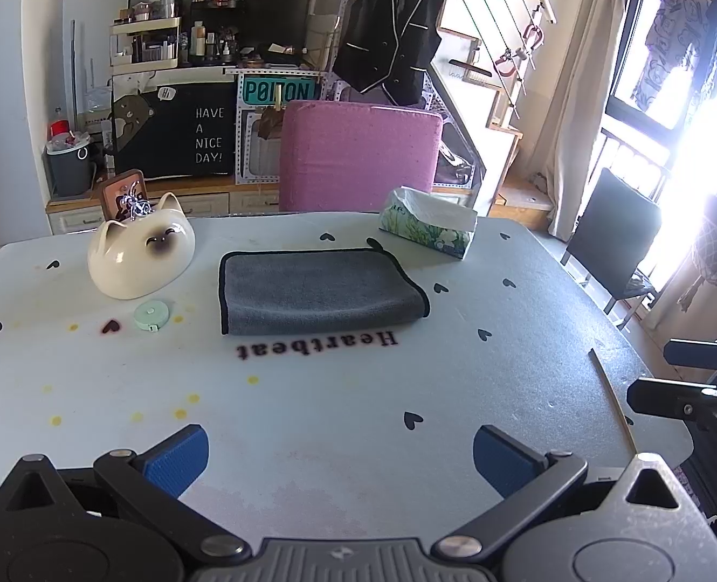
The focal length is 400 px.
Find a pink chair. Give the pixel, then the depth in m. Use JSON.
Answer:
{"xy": [360, 154], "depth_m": 1.738}

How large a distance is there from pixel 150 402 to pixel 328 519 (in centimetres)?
24.1

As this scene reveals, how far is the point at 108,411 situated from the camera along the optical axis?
382 millimetres

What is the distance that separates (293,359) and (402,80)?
5.413 ft

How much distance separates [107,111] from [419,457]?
2.321 metres

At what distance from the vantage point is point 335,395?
18.39 inches

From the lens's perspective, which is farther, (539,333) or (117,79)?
(117,79)

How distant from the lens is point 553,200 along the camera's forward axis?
2.667 meters

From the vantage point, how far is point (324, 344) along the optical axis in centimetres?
52.8

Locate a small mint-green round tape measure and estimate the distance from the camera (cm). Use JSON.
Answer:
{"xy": [151, 314], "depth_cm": 49.4}

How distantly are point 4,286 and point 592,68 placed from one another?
3.173 m

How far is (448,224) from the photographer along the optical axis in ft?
2.356

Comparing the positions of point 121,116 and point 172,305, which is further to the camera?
point 121,116

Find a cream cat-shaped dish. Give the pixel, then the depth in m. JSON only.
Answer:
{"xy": [140, 260], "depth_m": 0.504}

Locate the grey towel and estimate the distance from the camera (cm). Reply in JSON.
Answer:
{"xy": [318, 291], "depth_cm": 59.3}

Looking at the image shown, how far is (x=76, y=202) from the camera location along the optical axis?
1.616m

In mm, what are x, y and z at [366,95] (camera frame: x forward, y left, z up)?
(1753, -45, 935)

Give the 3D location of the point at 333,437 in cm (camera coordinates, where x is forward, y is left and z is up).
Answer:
(42.3, 2.6, -16.1)

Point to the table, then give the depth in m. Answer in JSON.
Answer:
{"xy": [315, 406], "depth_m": 0.451}

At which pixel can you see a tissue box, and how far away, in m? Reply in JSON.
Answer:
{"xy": [428, 222], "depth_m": 0.719}

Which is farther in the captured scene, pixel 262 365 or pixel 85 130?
pixel 85 130

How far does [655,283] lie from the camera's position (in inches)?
82.07

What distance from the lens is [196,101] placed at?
1605 mm
